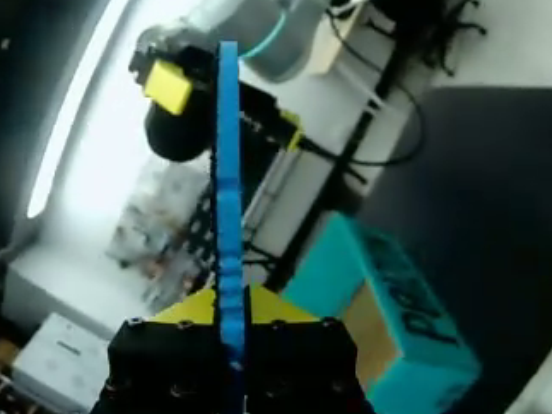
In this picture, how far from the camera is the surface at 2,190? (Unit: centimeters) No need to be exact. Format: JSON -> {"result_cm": 284}
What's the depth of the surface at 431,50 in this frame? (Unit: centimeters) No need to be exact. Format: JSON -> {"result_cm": 236}
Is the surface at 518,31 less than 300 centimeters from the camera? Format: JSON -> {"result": true}
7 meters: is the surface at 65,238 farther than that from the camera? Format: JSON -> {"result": false}
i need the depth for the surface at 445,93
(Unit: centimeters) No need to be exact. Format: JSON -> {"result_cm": 78}
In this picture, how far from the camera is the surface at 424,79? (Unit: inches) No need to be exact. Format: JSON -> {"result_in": 98}
